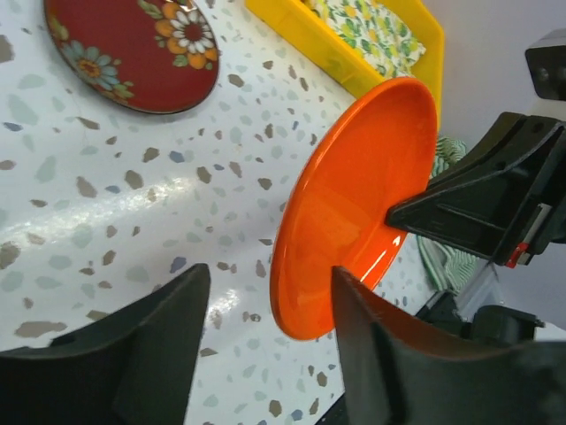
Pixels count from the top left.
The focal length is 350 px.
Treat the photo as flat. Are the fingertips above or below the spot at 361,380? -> Above
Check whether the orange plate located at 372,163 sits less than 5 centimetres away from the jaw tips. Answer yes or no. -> No
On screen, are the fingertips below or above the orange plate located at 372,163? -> Below
